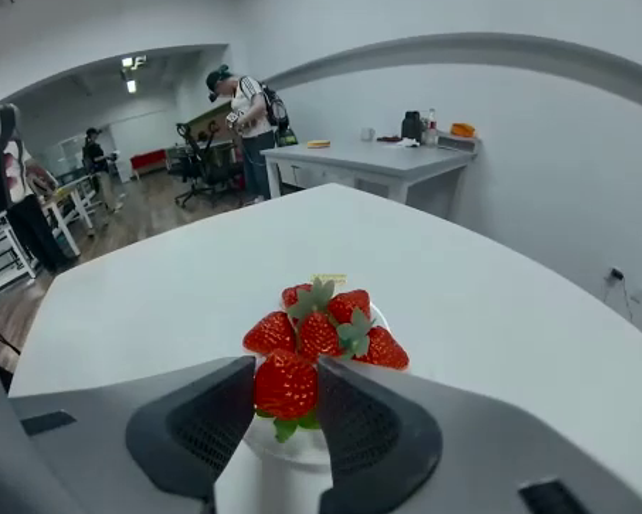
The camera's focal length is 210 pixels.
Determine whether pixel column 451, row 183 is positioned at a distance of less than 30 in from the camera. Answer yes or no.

No.

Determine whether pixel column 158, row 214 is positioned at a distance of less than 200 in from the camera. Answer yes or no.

Yes.

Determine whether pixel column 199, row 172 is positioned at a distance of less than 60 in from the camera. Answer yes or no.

No.

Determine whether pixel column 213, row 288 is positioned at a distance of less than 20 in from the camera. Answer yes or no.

Yes.

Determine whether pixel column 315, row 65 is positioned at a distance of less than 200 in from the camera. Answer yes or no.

Yes.

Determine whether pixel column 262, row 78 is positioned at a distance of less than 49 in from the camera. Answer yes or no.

No.

